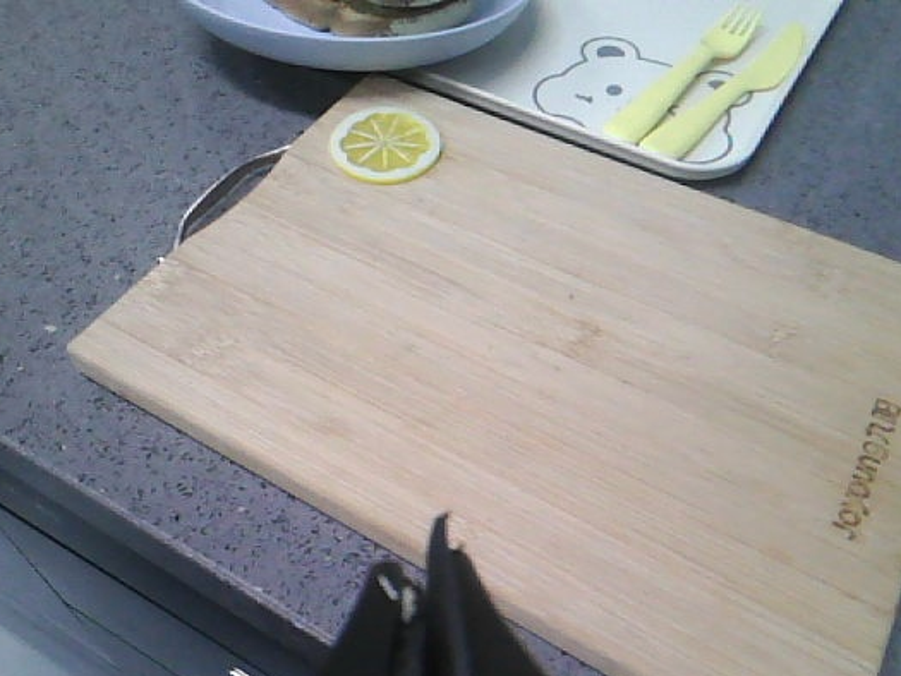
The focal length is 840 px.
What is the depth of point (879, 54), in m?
0.519
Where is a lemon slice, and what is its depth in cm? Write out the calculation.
Pixel: (387, 144)
Edge pixels: (330, 144), (440, 144)
Span in the image = 440 - 330 = 110 px
True span: about 5.6 cm
Depth = focal length * true span / span in the image = 840 * 5.6 / 110 = 42.8 cm
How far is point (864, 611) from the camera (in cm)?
29.1
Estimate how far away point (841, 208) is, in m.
0.436
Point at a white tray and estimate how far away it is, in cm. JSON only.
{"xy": [574, 60], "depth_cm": 50.7}
